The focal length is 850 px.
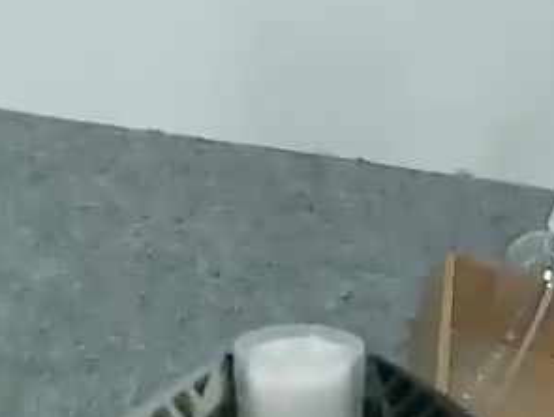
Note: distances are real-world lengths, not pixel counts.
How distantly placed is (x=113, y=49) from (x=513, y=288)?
287mm

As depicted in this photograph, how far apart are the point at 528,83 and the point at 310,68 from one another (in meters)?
0.14

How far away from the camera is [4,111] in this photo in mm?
544

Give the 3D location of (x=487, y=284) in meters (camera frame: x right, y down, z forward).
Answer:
(0.116, 0.042, 0.458)

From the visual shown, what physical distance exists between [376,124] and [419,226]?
0.08 metres

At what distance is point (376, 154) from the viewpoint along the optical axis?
1.950ft

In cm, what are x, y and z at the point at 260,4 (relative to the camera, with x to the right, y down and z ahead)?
(-1.0, -12.3, 52.9)

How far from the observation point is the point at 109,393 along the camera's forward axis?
16.08 inches

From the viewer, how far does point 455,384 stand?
0.46 meters

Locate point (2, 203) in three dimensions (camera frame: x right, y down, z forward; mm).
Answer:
(-150, -2, 485)

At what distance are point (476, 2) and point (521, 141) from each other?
0.382ft

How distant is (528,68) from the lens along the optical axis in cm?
55.1

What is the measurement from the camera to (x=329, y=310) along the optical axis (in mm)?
473

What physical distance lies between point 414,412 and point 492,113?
48.8cm

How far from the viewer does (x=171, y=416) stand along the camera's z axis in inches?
4.54

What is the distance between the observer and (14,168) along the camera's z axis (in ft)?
1.67

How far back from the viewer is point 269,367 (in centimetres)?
12.8

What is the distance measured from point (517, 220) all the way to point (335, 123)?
5.52 inches
